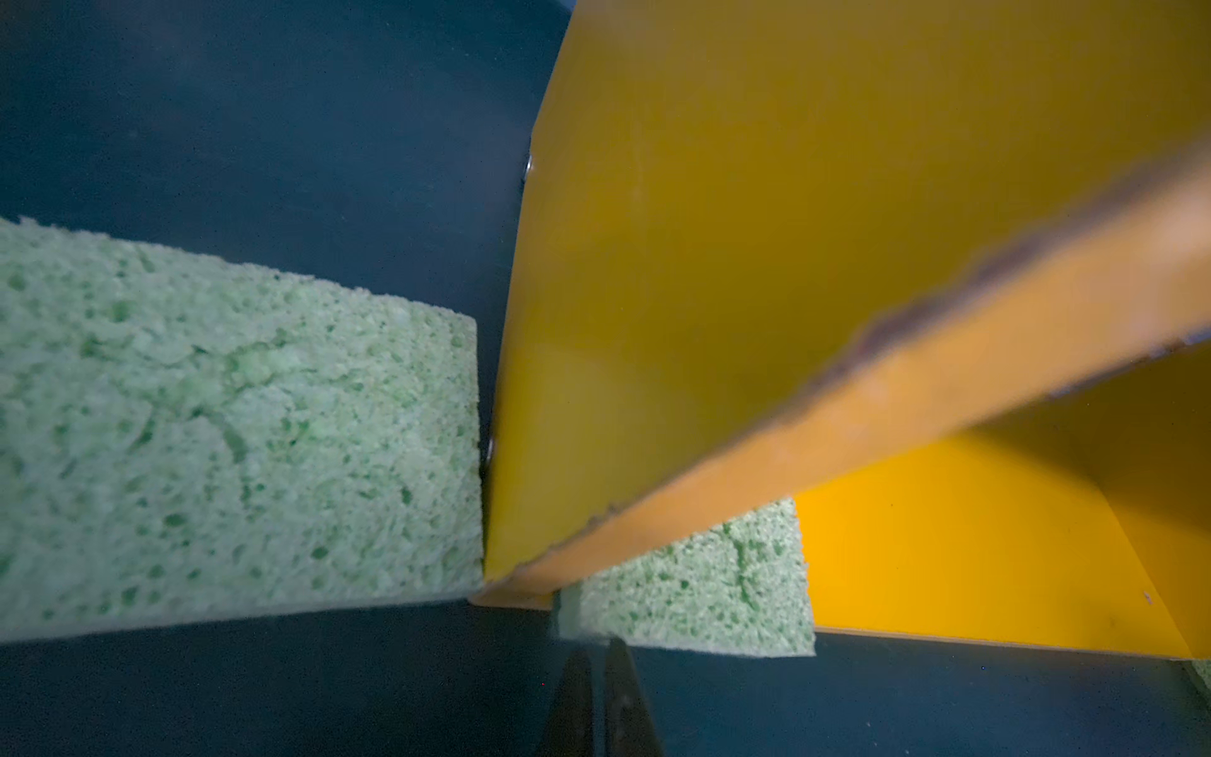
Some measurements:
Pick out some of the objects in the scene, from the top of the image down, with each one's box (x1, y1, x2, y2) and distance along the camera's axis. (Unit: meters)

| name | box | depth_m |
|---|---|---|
| green sponge | [0, 220, 483, 638] | 0.077 |
| green sponge | [555, 499, 814, 657] | 0.106 |

